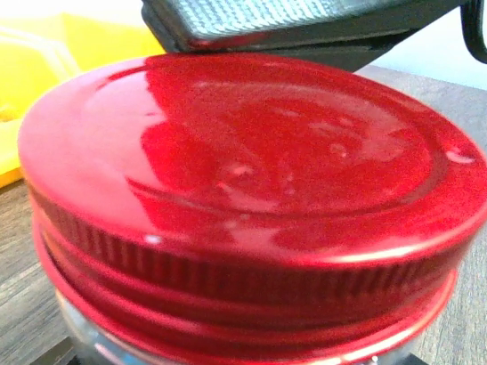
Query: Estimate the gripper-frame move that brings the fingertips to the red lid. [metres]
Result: 0.003 meters right, 0.054 meters up and 0.032 meters back
